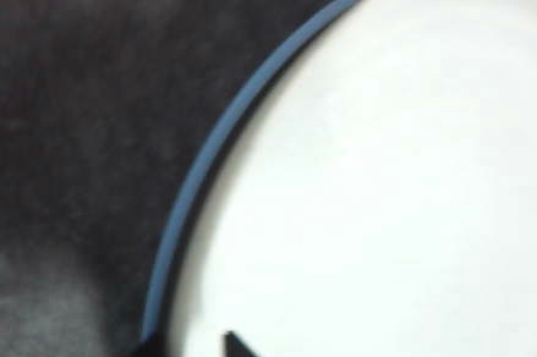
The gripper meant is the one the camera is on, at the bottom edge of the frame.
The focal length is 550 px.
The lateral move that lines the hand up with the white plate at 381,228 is 0.053 meters to the right.
